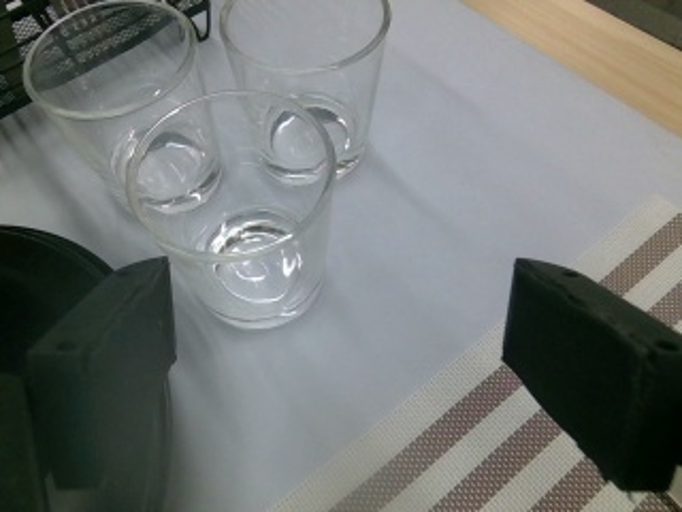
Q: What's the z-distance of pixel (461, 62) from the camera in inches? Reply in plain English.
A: Depth: 12.0 inches.
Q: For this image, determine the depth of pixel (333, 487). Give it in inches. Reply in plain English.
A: Close to 7.3 inches.
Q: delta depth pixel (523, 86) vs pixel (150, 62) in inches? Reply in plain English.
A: Around 2.8 inches deeper.
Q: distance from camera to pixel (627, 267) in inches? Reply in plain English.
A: Estimated at 9.3 inches.
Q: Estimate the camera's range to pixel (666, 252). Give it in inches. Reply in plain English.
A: Looks like 9.5 inches.
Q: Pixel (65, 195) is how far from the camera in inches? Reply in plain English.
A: About 9.9 inches from the camera.
